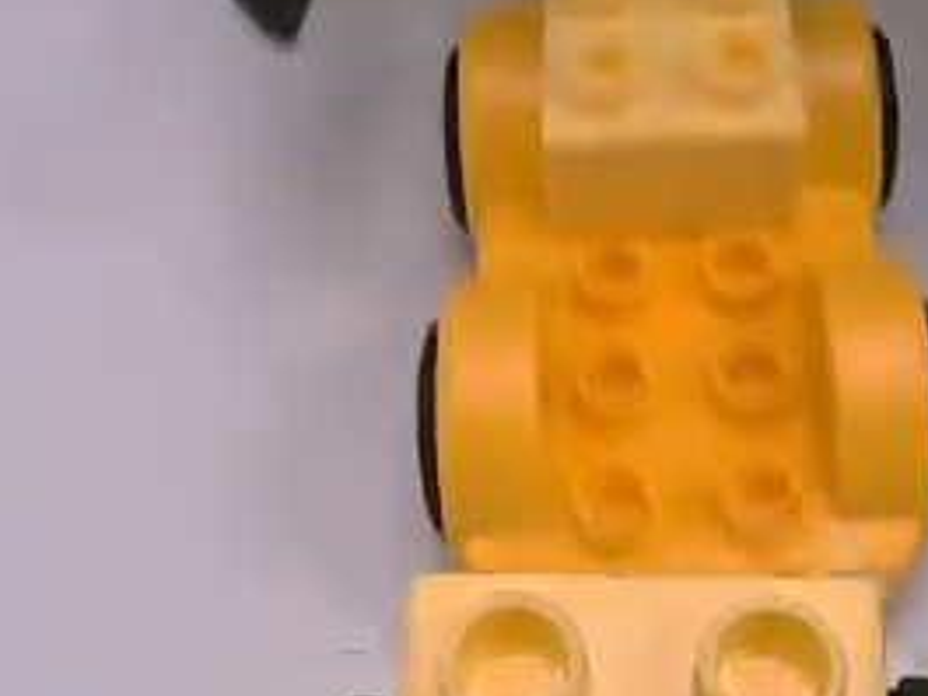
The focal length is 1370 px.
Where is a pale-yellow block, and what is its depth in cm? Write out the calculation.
Position in the image: (670, 54)
Opposite edges: (546, 90), (801, 78)
Size in the image = √((801 - 546)² + (90 - 78)²) = 255 px
True size ≈ 3.1 cm
Depth = focal length × true size / size in the image = 1370 × 3.1 / 255 = 16.7 cm
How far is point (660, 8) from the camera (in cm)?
17.4
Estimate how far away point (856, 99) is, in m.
0.18
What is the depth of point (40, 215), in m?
0.21
